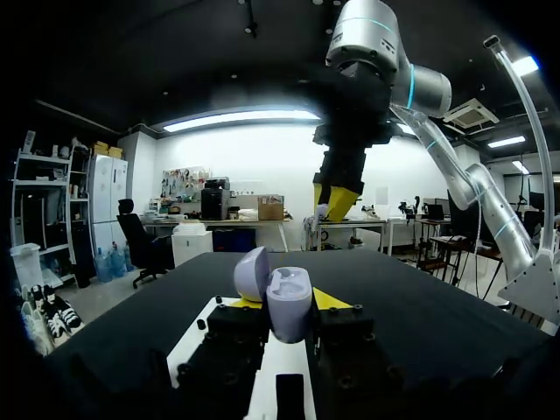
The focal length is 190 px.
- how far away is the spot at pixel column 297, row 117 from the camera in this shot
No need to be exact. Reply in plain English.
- From where the picture was taken, the spot at pixel column 297, row 117 is about 277cm away.
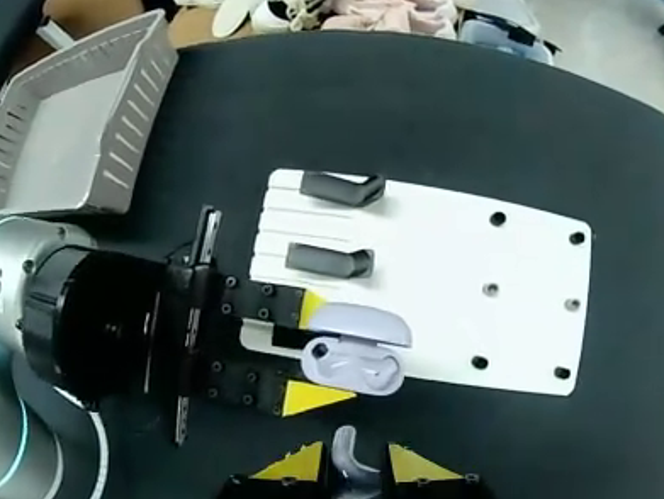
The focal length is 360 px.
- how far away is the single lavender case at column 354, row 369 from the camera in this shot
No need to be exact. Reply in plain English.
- From where the picture was taken, the single lavender case at column 354, row 369 is about 16cm away.
